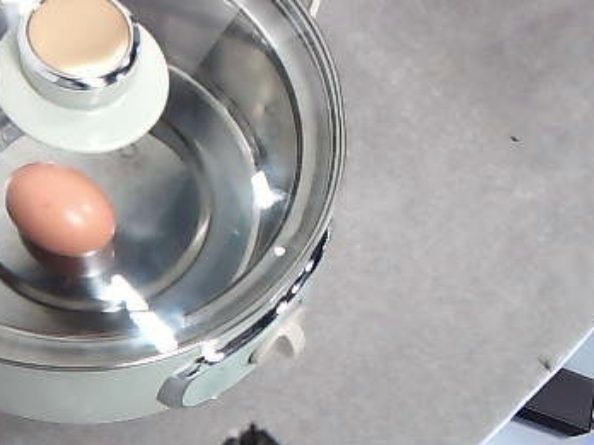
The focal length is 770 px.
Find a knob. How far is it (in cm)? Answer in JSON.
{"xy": [81, 43], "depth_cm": 30.1}
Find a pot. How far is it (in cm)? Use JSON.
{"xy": [58, 386], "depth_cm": 33.4}
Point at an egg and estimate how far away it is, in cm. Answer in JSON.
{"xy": [58, 208], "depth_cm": 39.4}
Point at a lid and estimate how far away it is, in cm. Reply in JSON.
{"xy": [205, 96], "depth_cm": 46.2}
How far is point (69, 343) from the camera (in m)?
0.322
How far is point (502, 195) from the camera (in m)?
0.537
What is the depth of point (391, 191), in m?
0.524
